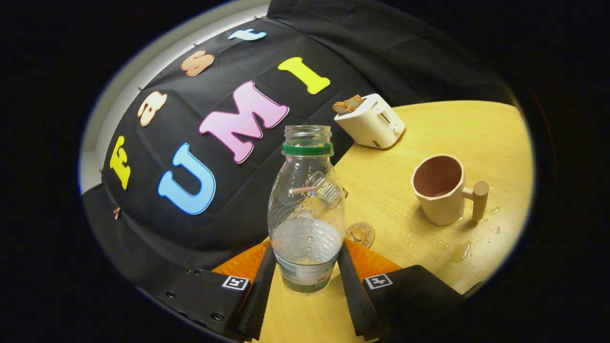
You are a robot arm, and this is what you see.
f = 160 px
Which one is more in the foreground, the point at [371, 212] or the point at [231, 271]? The point at [231, 271]
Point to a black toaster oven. I can't see the black toaster oven here.
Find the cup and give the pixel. [441, 189]
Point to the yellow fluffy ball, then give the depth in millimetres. I don't see a yellow fluffy ball.
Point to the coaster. [360, 234]
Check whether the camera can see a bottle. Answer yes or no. Yes
